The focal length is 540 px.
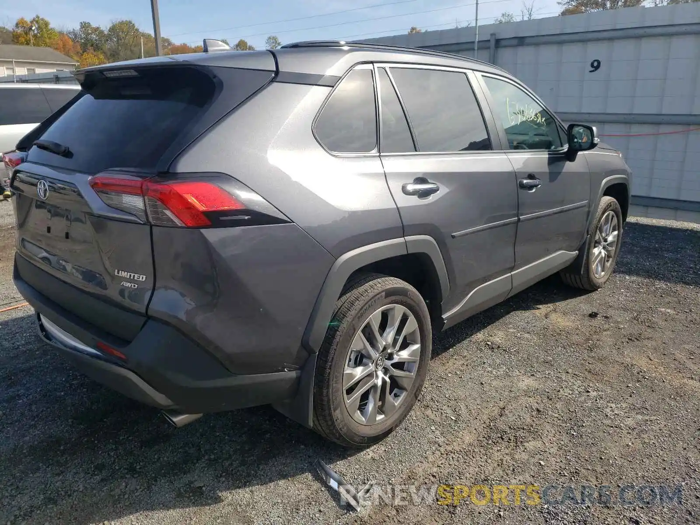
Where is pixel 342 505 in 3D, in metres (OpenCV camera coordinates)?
(-0.03, 1.03, 2.29)

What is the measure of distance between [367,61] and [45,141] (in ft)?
5.26

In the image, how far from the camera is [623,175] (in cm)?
487

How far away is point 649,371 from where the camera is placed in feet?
11.3

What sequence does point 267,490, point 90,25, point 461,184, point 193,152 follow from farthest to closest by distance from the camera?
point 90,25 > point 461,184 > point 267,490 > point 193,152

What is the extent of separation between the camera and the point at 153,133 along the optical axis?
214 centimetres

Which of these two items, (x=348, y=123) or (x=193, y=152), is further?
(x=348, y=123)

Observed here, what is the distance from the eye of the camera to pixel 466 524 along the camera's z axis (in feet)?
7.20

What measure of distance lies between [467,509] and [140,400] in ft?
4.67

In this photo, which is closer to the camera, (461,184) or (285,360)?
(285,360)

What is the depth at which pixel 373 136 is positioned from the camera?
8.59 feet

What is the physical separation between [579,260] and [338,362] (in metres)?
2.97

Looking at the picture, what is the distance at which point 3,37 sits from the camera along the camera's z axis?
6950 cm

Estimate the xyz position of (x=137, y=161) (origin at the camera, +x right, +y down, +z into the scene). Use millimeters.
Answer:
(-822, -392, 2092)

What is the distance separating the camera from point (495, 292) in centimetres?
342

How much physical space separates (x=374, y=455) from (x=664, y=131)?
7.64 m

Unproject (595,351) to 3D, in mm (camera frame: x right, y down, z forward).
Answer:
(1685, 614, 3707)

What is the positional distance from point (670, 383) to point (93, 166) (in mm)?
3379

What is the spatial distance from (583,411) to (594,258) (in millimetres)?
2099

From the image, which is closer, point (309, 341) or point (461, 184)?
point (309, 341)

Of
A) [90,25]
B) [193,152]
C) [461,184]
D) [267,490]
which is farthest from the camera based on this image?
[90,25]

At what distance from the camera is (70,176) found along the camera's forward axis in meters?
2.26

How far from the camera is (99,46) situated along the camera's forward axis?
6862 cm
